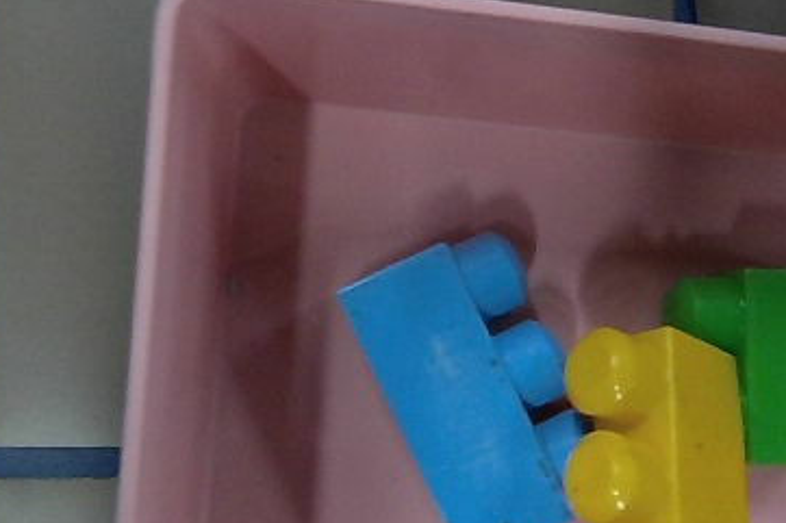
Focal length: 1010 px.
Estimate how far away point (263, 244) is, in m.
0.338
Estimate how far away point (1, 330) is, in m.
0.329
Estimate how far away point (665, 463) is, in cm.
30.8
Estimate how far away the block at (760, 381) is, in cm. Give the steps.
True span ≈ 6.2 cm
Edges: (758, 269), (763, 462)
Span in the image = √((763 - 758)² + (462 - 269)²) = 193 px
Distance = focal length × true span / span in the image = 1010 × 6.2 / 193 = 32.4 cm
